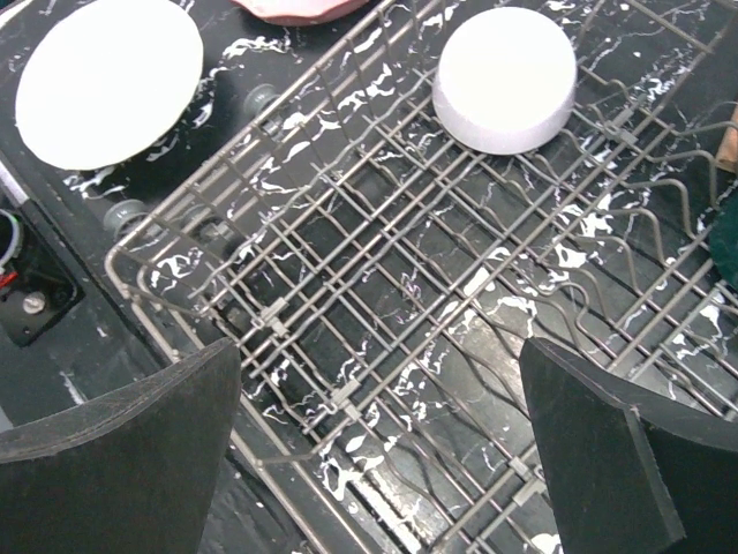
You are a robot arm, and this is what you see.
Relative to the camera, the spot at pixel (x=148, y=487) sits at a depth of 9.2 cm.
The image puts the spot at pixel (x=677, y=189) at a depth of 36.0 cm.
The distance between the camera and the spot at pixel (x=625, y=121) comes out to 38.1 cm.
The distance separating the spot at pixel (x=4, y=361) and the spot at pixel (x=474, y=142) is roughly 43.1 cm.
